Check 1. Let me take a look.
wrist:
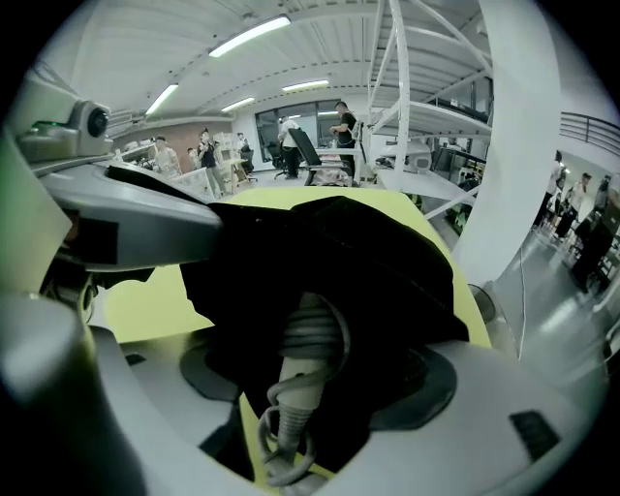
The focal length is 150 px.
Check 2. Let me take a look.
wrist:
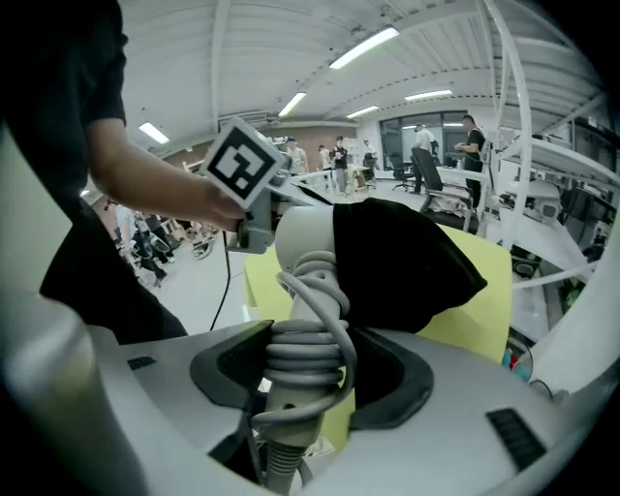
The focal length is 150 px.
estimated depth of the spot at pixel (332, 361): 3.2 inches
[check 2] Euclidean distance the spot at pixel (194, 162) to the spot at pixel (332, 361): 190.7 inches
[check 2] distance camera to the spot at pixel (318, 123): 167.1 inches
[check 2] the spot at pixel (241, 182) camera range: 4.7 inches
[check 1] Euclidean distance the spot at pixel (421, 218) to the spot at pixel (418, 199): 44.7 inches
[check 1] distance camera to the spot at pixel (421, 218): 11.2 inches
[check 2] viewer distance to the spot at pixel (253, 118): 115.6 inches
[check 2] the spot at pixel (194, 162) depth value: 114.4 inches
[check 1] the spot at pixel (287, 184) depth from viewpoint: 131.4 inches
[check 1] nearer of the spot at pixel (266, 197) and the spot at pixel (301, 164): the spot at pixel (266, 197)
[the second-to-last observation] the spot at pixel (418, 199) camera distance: 43.2 inches
